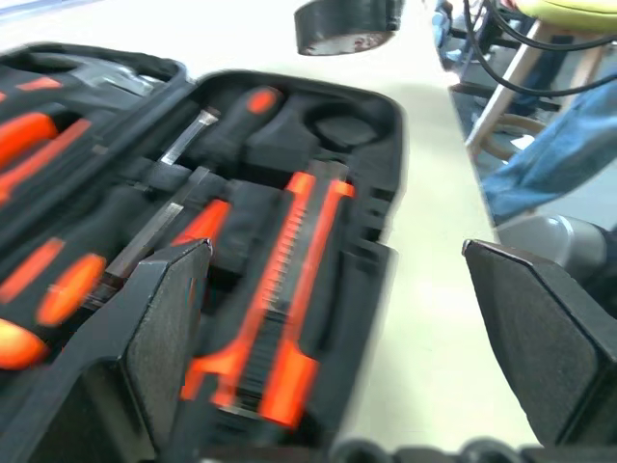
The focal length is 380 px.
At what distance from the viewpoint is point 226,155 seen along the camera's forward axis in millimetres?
199

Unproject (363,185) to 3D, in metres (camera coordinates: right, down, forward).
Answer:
(0.026, -0.022, 0.178)

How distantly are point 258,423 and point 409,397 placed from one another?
46mm

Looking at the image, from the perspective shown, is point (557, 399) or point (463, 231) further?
point (463, 231)

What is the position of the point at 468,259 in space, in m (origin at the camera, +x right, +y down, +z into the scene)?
(0.043, 0.007, 0.103)

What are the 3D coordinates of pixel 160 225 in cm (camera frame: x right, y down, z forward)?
(-6.4, -0.4, 16.4)

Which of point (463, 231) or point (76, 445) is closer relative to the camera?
point (76, 445)

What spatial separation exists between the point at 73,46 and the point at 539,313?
1.087 ft

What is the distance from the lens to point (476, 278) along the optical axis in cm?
9.6

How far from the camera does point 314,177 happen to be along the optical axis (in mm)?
181

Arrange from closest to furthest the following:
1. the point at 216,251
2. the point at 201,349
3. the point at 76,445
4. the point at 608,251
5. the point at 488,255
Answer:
1. the point at 76,445
2. the point at 488,255
3. the point at 201,349
4. the point at 216,251
5. the point at 608,251

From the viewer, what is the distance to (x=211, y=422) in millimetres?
103

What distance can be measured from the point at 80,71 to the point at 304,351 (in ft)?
0.83

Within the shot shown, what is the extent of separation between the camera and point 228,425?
0.10 metres

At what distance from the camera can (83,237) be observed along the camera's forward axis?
15.0 cm

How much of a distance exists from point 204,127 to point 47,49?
15.6cm

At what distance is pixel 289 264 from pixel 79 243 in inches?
3.25

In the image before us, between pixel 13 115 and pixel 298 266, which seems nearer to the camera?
pixel 298 266

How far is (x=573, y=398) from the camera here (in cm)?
6.2

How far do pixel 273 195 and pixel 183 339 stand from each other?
0.11 meters

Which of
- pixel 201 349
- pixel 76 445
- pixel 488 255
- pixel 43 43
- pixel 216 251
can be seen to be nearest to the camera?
pixel 76 445

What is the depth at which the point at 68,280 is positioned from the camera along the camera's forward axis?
0.446 ft

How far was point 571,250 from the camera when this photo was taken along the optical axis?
391mm
